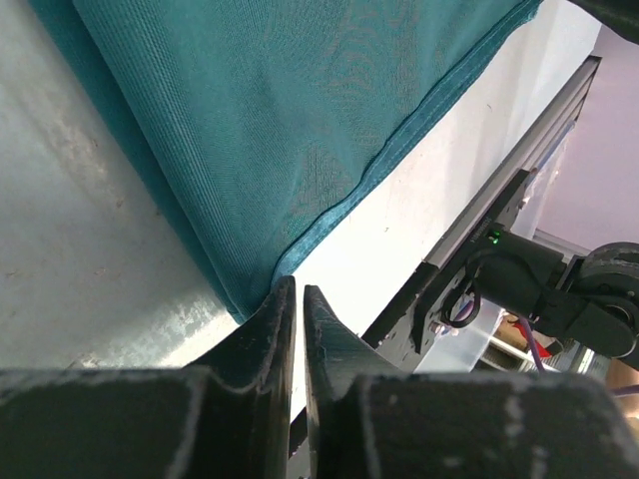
dist the cloth at <297, 100> to point <104, 109> (centimetres)? Format: JSON
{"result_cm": 5.6}
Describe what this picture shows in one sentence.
A robot gripper's dark fingers are at the edge of a folded teal cloth lying on a scuffed white surface, with black equipment and cables off to the right.
Given point <127, 80> and point <178, 298>, return the one closer to the camera. Format: JSON
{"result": "point <127, 80>"}
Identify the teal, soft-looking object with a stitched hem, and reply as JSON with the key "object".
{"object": "folded cloth"}
